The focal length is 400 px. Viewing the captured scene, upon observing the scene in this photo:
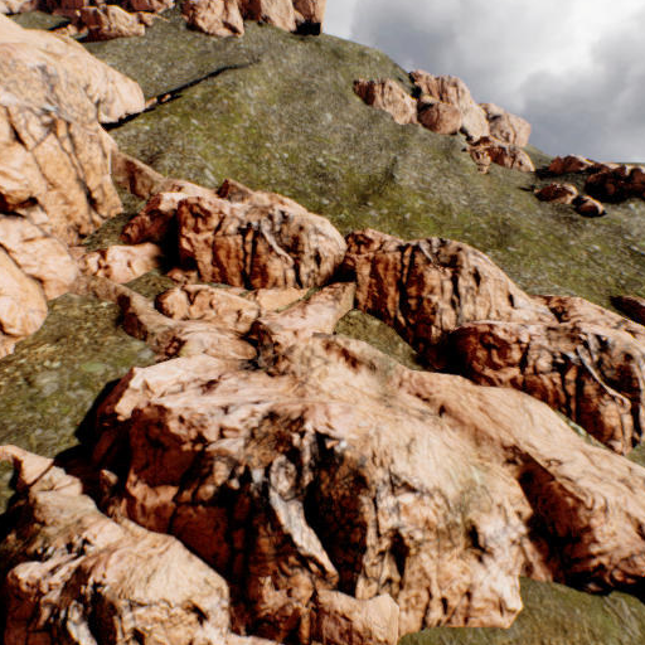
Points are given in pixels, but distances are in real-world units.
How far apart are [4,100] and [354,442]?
38.1 metres

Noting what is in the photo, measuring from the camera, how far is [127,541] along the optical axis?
60.3 ft

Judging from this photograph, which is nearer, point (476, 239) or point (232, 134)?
point (476, 239)

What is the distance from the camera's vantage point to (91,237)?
4299cm

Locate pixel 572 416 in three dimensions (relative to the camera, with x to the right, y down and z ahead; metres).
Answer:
(18.89, 7.05, 29.72)

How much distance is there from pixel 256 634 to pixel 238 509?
16.5 feet

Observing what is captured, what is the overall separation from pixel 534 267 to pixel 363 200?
2535 cm

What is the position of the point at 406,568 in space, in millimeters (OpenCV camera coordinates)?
(3818, 11085, 18247)

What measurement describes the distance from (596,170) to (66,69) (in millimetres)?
84366

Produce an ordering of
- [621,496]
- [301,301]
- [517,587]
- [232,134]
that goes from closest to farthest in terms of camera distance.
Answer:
[517,587] → [621,496] → [301,301] → [232,134]

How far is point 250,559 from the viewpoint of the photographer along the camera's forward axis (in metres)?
17.7

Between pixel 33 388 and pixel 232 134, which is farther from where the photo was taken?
pixel 232 134

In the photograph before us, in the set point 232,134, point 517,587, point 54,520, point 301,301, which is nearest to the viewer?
point 54,520

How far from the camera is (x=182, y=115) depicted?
6164 cm

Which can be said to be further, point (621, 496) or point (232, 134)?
point (232, 134)

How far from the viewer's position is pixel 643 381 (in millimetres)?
30261

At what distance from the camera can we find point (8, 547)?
18718mm

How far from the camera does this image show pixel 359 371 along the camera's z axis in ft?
102

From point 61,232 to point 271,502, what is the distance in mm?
34713

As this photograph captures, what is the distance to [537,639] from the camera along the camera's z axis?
744 inches

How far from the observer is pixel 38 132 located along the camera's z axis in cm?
3446

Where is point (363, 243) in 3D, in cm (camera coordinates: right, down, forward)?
(457, -864, 4375)

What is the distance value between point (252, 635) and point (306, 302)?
2593 centimetres
